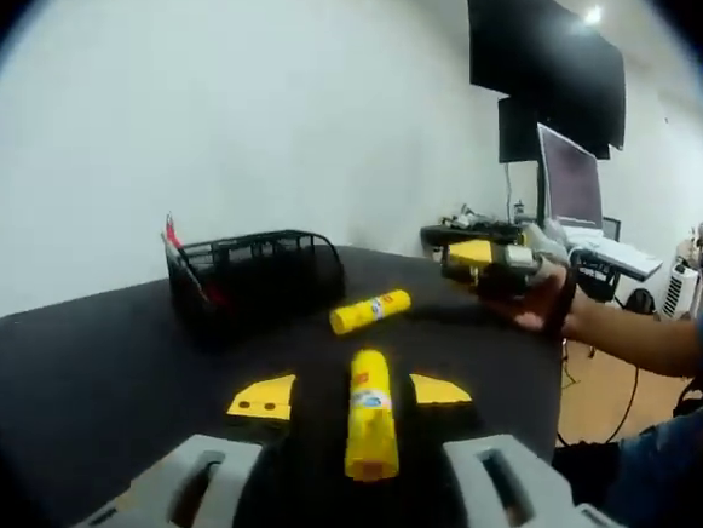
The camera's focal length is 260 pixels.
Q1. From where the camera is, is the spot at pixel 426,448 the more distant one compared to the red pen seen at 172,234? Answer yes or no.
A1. No.

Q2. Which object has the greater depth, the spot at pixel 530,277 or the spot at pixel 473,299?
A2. The spot at pixel 473,299, by depth.

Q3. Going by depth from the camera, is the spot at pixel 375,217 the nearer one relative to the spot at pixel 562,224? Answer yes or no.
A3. No.

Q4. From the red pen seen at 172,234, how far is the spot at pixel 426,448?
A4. Estimated: 35.7 cm.

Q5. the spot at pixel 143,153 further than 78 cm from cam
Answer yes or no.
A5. No.

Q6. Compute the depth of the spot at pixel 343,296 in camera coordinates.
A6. The camera is 40.6 cm from the spot at pixel 343,296.

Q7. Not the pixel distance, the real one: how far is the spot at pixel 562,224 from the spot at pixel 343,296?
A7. Looks like 49.2 cm.

